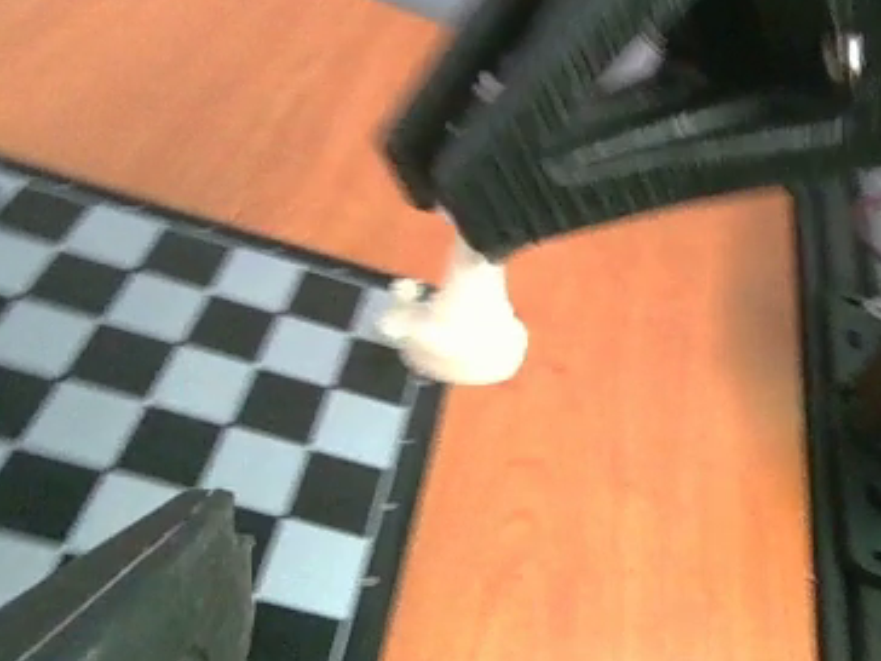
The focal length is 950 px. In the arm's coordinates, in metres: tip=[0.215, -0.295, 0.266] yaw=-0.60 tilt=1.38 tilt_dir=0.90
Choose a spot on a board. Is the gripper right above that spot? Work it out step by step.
Board: at (88, 352)
Going straight down, the gripper lands: below the picture
Gap right in the picture ≈ -0.129 m
Gap up in the picture ≈ 0.203 m
Picture right, in the arm's axes = (cos(yaw), sin(yaw)) = (cos(-0.60), sin(-0.60)) = (0.825, -0.565)
Picture up, in the arm's axes = (-sin(yaw), cos(yaw)) = (0.565, 0.825)
Move = gap right * picture right + gap up * picture up = -0.129 * (0.825, -0.565) + 0.203 * (0.565, 0.825) = (0.008, 0.240) m
New position = tip + move = (0.215, -0.295) + (0.008, 0.240) = (0.223, -0.055) m
Length of the move = sqrt(0.008^2 + 0.240^2) = 0.240 m
Lined up (within 0.02 m)? 0.240 >= 0.02, so no
